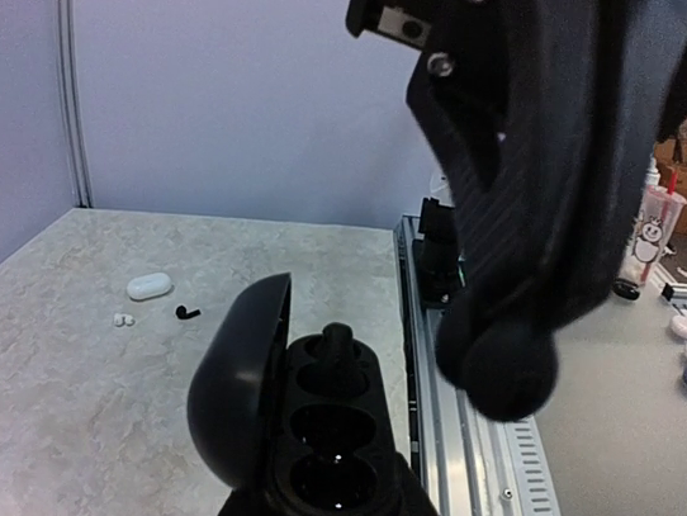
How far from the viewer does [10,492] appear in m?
0.28

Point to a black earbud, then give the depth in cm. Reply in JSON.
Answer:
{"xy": [186, 312], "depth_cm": 55.1}

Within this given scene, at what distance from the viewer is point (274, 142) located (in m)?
0.81

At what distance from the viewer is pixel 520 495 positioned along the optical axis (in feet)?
1.12

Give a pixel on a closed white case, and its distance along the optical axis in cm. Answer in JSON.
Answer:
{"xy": [150, 287], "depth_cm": 57.7}

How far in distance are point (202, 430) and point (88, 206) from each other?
3.403ft

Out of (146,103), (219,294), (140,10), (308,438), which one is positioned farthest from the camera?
(146,103)

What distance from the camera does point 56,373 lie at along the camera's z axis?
16.69 inches

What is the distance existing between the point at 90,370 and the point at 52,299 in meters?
0.19

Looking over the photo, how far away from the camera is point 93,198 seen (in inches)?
35.46

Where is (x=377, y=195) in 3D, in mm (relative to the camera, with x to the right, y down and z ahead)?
(67, -123, 850)

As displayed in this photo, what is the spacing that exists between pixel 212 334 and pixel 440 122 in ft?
1.60

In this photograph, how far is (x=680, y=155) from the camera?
9.854ft

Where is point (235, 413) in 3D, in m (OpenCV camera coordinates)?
(-0.016, 0.024, 0.062)

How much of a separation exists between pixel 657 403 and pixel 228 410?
58.6 cm

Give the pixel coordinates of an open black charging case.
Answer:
(332, 440)

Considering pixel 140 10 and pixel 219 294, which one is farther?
pixel 140 10

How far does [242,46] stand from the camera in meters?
0.72

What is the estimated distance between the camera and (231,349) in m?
0.07
